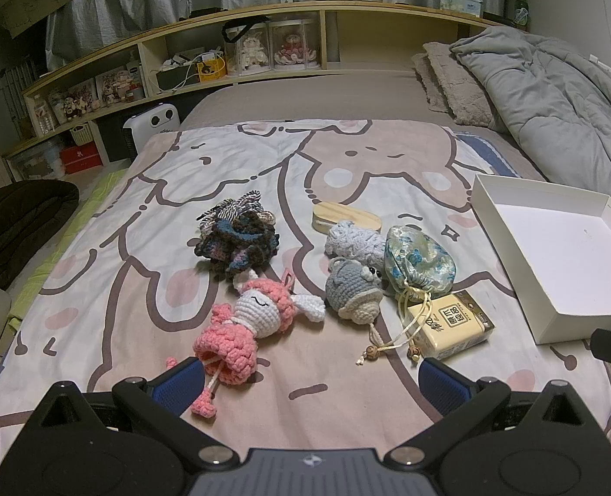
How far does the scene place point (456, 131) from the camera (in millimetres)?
701

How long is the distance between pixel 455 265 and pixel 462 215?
0.119 m

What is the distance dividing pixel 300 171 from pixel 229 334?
0.359m

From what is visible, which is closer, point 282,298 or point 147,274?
point 282,298

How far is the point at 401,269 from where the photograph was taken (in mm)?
303

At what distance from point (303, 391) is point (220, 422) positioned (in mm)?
73

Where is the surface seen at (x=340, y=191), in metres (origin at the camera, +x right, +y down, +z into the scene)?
(0.052, -0.087, 0.491)

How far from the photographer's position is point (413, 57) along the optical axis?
105.9cm

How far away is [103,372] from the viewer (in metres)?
0.245

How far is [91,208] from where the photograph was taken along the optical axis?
0.750 m

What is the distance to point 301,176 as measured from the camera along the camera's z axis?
0.524 metres

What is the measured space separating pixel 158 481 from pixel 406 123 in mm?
757

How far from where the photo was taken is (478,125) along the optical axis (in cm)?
78.9

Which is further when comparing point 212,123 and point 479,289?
point 212,123

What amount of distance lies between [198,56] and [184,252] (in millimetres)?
1094

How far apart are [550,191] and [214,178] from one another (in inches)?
22.52

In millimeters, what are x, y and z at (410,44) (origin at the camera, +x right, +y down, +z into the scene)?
(453, -923, 1190)

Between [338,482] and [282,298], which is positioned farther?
[282,298]

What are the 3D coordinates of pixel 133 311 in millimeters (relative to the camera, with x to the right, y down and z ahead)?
(-187, 64, 313)

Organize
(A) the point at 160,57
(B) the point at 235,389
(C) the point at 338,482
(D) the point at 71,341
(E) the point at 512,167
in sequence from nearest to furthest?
(C) the point at 338,482, (B) the point at 235,389, (D) the point at 71,341, (E) the point at 512,167, (A) the point at 160,57

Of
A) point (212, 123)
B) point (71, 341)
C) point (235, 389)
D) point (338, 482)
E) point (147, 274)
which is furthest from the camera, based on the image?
point (212, 123)

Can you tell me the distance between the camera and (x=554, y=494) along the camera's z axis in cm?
3.2

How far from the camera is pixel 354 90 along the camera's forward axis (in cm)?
96.0
